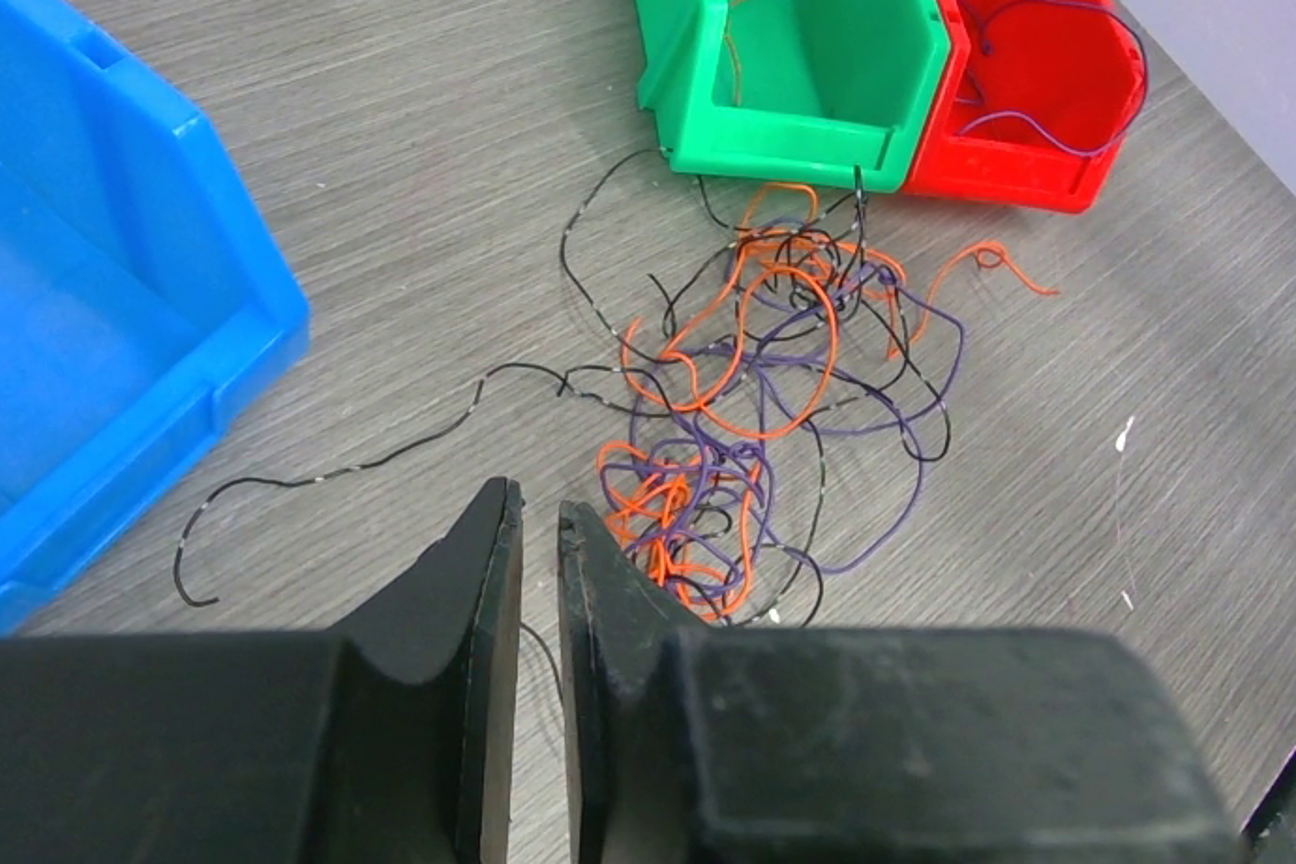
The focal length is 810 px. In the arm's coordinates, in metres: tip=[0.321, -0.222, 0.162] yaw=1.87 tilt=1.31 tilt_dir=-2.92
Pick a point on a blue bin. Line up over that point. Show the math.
Blue bin: pixel (32, 302)
Spot straight below the gripper: (433, 643)
Gap right in the image ≈ -0.149 m
Gap up in the image ≈ 0.110 m
Image right, in the arm's axes = (cos(yaw), sin(yaw)) = (cos(1.87), sin(1.87)) = (-0.295, 0.956)
Image up, in the arm's axes = (-sin(yaw), cos(yaw)) = (-0.956, -0.295)
Move = gap right · image right + gap up · image up = -0.149 · (-0.295, 0.956) + 0.110 · (-0.956, -0.295) = (-0.061, -0.175) m
Goal = tip + move = (0.321, -0.222) + (-0.061, -0.175) = (0.260, -0.397) m
Length of the move = √((-0.061)² + (-0.175)²) = 0.185 m
Already lined up (within 0.02 m)? 0.185 ≥ 0.02, so no
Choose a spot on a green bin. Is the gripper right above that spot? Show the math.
Green bin: pixel (796, 66)
Spot straight below the gripper: (433, 643)
Gap right in the image ≈ 0.177 m
Gap up in the image ≈ 0.311 m
Image right, in the arm's axes = (cos(yaw), sin(yaw)) = (cos(1.87), sin(1.87)) = (-0.295, 0.956)
Image up, in the arm's axes = (-sin(yaw), cos(yaw)) = (-0.956, -0.295)
Move = gap right · image right + gap up · image up = 0.177 · (-0.295, 0.956) + 0.311 · (-0.956, -0.295) = (-0.350, 0.077) m
Goal = tip + move = (0.321, -0.222) + (-0.350, 0.077) = (-0.029, -0.145) m
Length of the move = √((-0.350)² + 0.077²) = 0.358 m
Lined up (within 0.02 m)? 0.358 ≥ 0.02, so no
